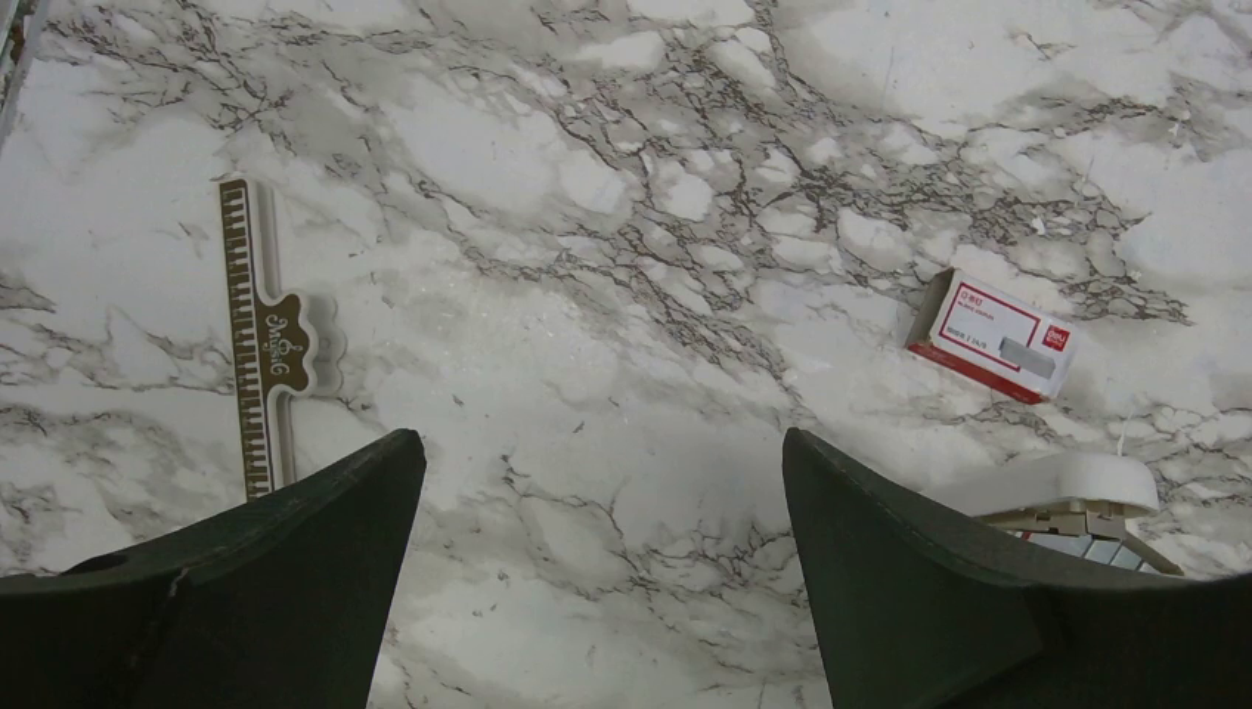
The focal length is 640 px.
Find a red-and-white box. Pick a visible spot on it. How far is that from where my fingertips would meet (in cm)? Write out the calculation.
Where the fingertips would meet: at (600, 443), depth ≈ 14.9 cm
Red-and-white box: at (992, 338), depth ≈ 28.8 cm
Forward = object depth - fingertip depth = 28.8 - 14.9 = 13.9 cm
Right of the fingertips ≈ 17.1 cm
Down from the fingertips ≈ -2.9 cm
Total distance = sqrt(forward^2 + right^2 + down^2) = sqrt(13.9^2 + 17.1^2 + (-2.9)^2) = 22.2 cm
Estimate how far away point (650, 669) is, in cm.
29.2
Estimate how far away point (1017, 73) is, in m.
0.307
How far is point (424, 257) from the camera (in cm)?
28.6
